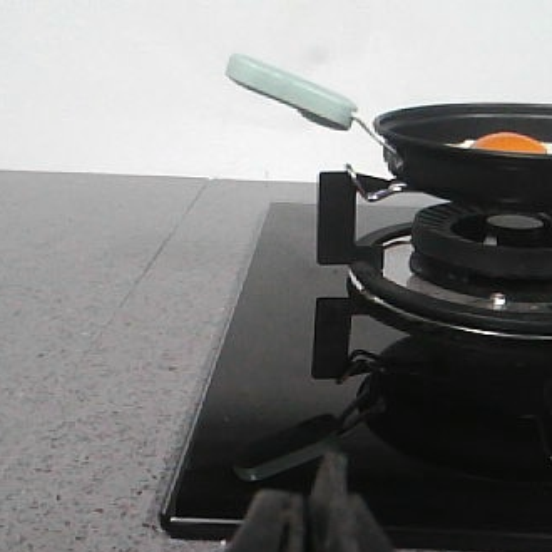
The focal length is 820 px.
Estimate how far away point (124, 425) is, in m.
0.315
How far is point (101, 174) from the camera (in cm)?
72.1
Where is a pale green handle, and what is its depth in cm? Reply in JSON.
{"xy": [291, 87], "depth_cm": 38.0}
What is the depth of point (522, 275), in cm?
40.3
